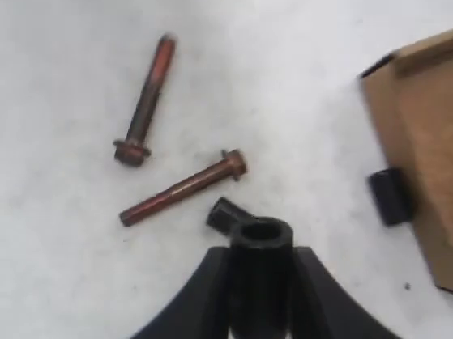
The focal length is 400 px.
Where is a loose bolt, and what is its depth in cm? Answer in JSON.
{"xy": [183, 187], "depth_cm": 21.9}
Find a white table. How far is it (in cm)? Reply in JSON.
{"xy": [65, 256], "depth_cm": 21.3}
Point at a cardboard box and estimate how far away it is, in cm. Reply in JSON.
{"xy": [438, 135], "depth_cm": 26.7}
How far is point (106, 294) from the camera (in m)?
0.216
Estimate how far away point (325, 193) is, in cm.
24.9
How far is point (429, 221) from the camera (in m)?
0.237
